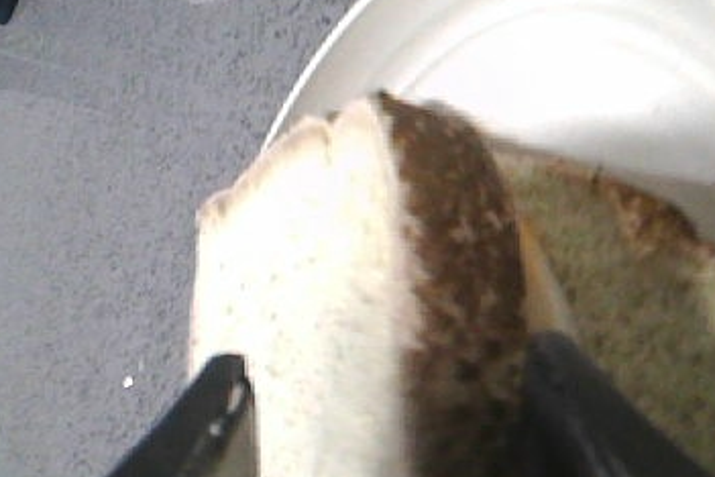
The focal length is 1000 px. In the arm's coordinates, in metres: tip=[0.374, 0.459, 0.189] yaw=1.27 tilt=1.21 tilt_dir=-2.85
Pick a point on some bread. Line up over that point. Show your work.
Bread: at (701, 331)
Spot straight below the gripper: (464, 431)
Offset right in the image ≈ 0.004 m
Offset up in the image ≈ 0.019 m
Image right, in the arm's axes = (cos(yaw), sin(yaw)) = (cos(1.27), sin(1.27)) = (0.296, 0.955)
Image up, in the arm's axes = (-sin(yaw), cos(yaw)) = (-0.955, 0.296)
Move = offset right × image right + offset up × image up = 0.004 × (0.296, 0.955) + 0.019 × (-0.955, 0.296) = (-0.017, 0.009) m
Target = tip + move = (0.374, 0.459) + (-0.017, 0.009) = (0.357, 0.468) m
Distance to move = √((-0.017)² + 0.009²) = 0.019 m
Lined up already (within 0.02 m)? 0.019 < 0.02, so yes
